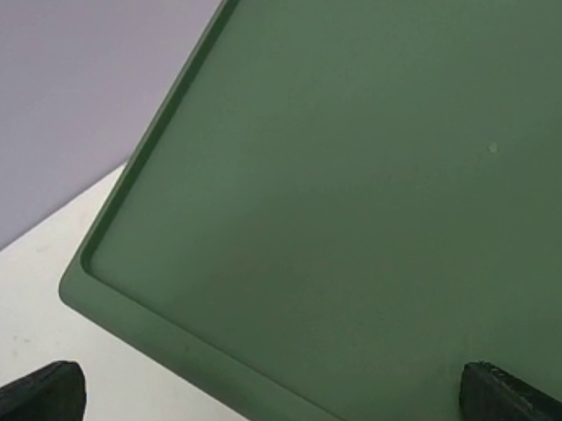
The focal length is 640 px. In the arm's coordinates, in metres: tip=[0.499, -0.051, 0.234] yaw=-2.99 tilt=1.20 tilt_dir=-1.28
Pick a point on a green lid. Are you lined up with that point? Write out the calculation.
Green lid: at (505, 136)
Where the gripper would land, going straight down: (298, 389)
Error right in the image ≈ 0.057 m
Error up in the image ≈ 0.063 m
Image right, in the arm's axes = (cos(yaw), sin(yaw)) = (cos(-2.99), sin(-2.99)) = (-0.989, -0.151)
Image up, in the arm's axes = (-sin(yaw), cos(yaw)) = (0.151, -0.989)
Move = error right × image right + error up × image up = 0.057 × (-0.989, -0.151) + 0.063 × (0.151, -0.989) = (-0.047, -0.071) m
Goal = tip + move = (0.499, -0.051) + (-0.047, -0.071) = (0.452, -0.122) m
Distance to move = √((-0.047)² + (-0.071)²) = 0.085 m
Lined up (within 0.02 m)? 0.085 ≥ 0.02, so no
